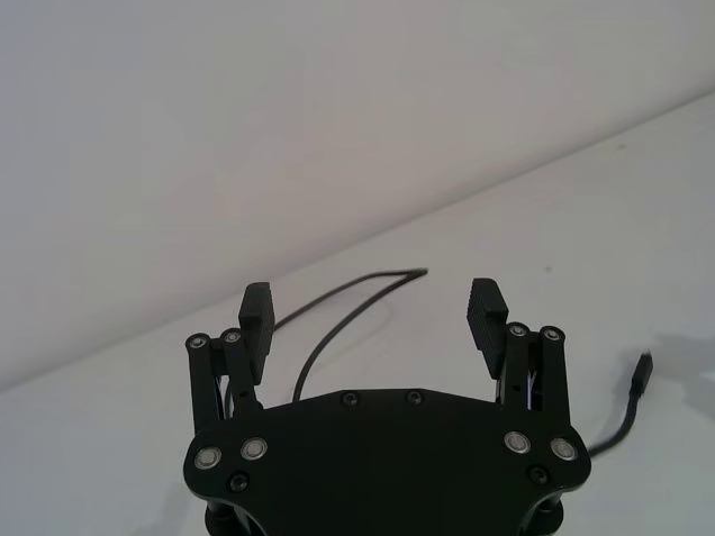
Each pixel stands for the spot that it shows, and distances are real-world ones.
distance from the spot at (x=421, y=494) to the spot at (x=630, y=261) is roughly 39.9 centimeters
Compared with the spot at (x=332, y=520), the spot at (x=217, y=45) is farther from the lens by 31.0 centimeters.
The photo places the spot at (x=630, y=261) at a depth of 40.6 centimeters.
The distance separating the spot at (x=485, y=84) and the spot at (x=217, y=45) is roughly 31.2 centimeters.
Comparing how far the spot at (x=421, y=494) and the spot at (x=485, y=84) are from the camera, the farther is the spot at (x=485, y=84).
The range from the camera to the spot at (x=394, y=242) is 48.9 centimeters.
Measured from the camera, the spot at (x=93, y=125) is 38.9 centimeters away.
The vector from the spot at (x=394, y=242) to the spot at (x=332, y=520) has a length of 41.3 centimeters.
